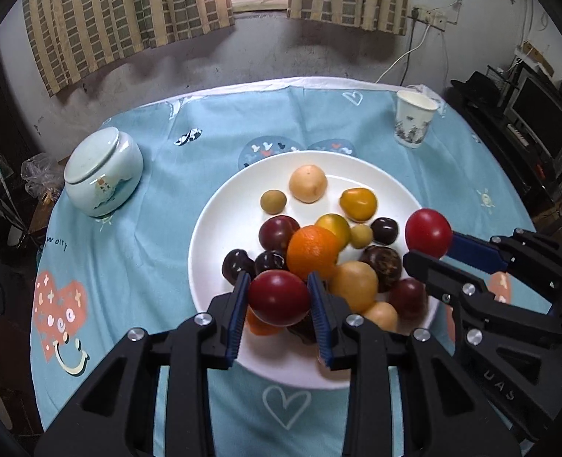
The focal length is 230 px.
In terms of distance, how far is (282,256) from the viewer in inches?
7.35

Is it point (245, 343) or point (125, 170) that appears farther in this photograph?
point (125, 170)

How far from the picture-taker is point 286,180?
0.26m

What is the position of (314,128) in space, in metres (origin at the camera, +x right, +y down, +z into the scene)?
(0.054, -0.158, 0.332)

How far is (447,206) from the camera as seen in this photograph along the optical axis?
26.0 cm

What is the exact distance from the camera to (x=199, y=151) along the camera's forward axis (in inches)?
12.19

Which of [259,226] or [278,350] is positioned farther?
[259,226]

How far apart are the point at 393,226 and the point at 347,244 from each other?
55 mm

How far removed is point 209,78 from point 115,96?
1.471 feet

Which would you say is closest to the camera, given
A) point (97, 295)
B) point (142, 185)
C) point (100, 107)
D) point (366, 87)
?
point (97, 295)

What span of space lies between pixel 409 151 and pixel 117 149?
1.436 feet

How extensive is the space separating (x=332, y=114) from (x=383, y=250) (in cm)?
26.8

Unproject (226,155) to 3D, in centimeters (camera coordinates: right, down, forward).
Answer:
(-7.8, -10.4, 30.5)

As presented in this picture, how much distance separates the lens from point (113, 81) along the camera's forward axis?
0.61 meters

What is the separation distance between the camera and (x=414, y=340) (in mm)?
63

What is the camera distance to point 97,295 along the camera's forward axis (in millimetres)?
198

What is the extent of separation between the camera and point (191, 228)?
0.25 meters

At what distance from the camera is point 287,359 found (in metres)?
0.17

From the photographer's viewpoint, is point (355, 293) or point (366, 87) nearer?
point (355, 293)

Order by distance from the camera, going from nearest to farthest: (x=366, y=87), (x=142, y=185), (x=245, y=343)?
(x=245, y=343)
(x=142, y=185)
(x=366, y=87)

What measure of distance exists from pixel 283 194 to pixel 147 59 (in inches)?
35.35

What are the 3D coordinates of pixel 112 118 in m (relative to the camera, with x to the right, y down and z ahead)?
(-0.413, -0.263, 0.391)

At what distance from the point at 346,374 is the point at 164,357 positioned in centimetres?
14.9
